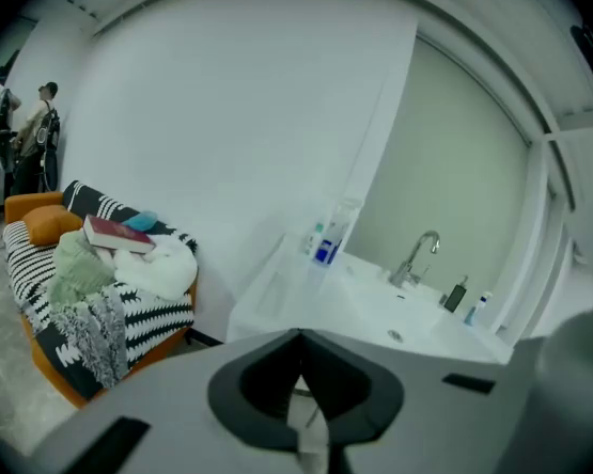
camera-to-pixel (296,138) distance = 580 millimetres
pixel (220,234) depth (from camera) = 665 millimetres
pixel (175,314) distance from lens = 474 millimetres
